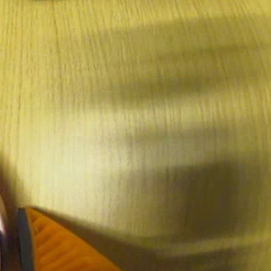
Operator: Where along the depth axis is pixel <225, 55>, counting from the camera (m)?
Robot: about 0.163 m
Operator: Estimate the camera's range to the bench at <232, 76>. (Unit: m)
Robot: about 0.160 m
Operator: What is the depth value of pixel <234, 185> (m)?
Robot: about 0.151 m
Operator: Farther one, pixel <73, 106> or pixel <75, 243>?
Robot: pixel <73, 106>
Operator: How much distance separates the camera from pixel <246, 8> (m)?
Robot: about 0.167 m
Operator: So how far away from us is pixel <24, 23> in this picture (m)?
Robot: about 0.171 m
